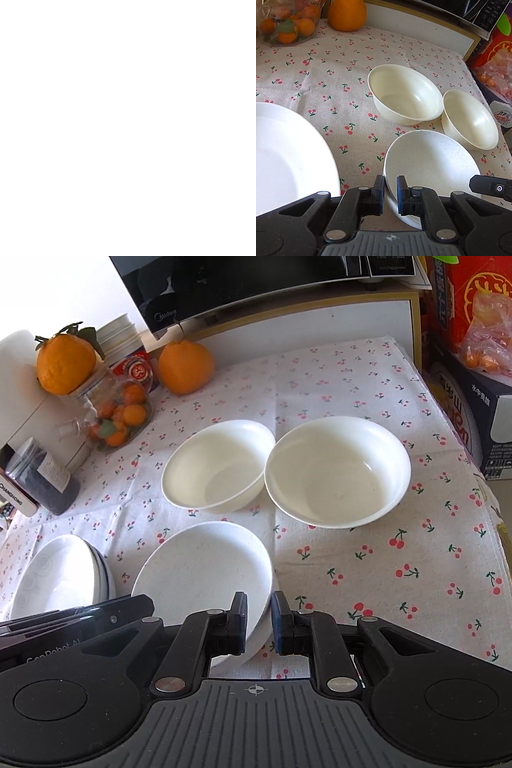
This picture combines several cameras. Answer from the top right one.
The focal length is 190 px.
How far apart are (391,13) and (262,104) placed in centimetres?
43.8

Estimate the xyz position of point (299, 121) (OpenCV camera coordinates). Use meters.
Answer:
(-0.079, -0.007, 0.163)

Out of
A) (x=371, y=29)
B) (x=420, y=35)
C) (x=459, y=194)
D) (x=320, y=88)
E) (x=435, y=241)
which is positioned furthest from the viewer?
(x=420, y=35)

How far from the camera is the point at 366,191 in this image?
4.00 inches

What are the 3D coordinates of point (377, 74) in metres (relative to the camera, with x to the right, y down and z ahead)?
(-0.009, -0.079, 0.267)

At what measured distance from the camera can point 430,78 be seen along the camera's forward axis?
38.0cm

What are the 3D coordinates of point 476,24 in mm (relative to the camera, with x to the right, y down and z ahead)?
(265, -304, 434)

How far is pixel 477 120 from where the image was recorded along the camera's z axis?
12.05 inches

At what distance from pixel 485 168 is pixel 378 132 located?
185 millimetres

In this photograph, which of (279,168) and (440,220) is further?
(279,168)

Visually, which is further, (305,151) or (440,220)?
(305,151)

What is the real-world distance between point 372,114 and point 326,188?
0.143 m

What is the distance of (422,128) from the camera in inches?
11.00

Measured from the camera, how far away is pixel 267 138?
0.533 feet

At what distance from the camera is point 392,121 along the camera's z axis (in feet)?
0.870

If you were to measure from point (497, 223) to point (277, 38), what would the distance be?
40.0 cm

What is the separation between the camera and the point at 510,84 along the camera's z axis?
60.3 cm

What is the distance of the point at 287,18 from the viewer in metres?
0.273

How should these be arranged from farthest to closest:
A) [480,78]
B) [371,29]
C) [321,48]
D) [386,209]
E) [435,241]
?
[480,78], [371,29], [321,48], [386,209], [435,241]

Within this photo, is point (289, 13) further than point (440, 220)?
Yes

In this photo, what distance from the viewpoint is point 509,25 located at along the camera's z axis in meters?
0.444

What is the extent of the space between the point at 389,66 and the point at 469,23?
0.377m
